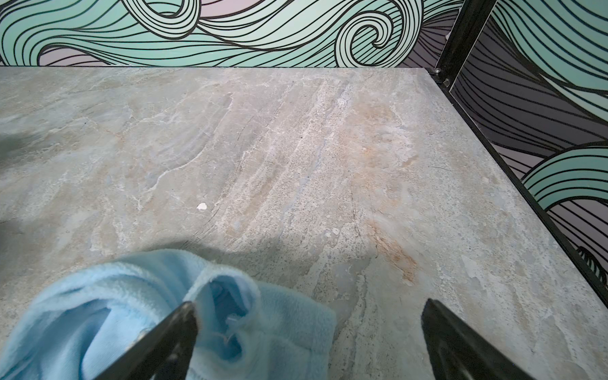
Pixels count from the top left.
Q1. Estimate depth: the crumpled pale-blue fleece garment @ (79, 317). Measure in m. Leave out the unit.
A1. 0.130

Q2. What distance is point (534, 134) from the camera at in m? Leave out the unit.
A2. 0.280

Q3. Which has the lower depth value, point (60, 197) or point (283, 32)?
A3. point (60, 197)

Q4. For this image, determine the depth of point (232, 2). Measure in m. Leave out the unit.
A4. 0.343

Q5. Tell me how far into the scene point (494, 134) sits, measured from the camera. Measure in m. Leave out the unit.
A5. 0.332

Q6. please estimate depth for point (548, 305)
Measure in m. Leave out the unit.
A6. 0.167

